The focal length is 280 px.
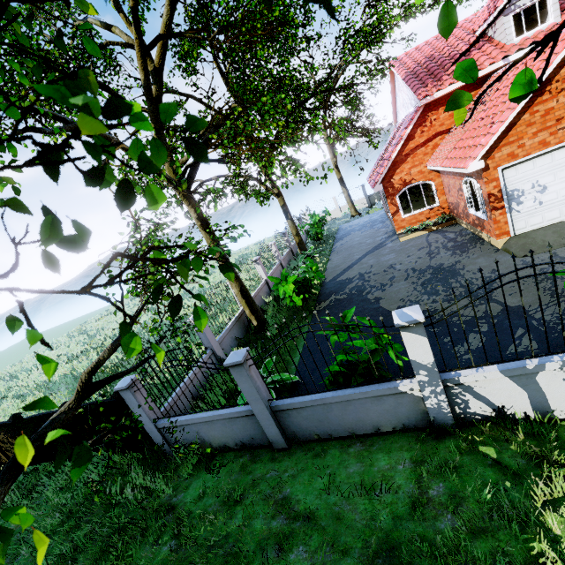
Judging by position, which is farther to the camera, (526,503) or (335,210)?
(335,210)

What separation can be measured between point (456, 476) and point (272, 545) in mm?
3017

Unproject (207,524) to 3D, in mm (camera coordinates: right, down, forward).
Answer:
(-1358, 4413, 5145)

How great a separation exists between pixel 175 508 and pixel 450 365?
6682 mm

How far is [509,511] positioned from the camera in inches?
139

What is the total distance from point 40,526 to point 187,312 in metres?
14.0

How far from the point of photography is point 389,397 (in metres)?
5.14

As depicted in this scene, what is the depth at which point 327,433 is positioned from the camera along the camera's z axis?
19.2ft

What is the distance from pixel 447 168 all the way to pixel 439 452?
11303 mm

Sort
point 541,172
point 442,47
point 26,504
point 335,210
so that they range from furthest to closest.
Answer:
point 335,210, point 442,47, point 541,172, point 26,504

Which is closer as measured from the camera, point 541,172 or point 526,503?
point 526,503

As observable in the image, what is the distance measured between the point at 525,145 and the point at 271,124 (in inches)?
334

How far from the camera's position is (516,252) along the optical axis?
9664mm

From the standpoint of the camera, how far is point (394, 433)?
17.5ft

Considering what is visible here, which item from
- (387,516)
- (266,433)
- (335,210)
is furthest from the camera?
(335,210)

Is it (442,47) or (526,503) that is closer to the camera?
(526,503)

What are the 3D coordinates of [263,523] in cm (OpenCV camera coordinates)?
(-32, 406, 475)

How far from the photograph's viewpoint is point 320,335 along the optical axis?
1027 cm

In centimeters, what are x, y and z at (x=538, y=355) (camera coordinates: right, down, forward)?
(385, 109, 425)

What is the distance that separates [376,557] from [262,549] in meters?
1.77

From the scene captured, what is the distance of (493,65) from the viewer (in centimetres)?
1263

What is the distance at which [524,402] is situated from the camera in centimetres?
455

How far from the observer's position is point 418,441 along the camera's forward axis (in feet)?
16.3
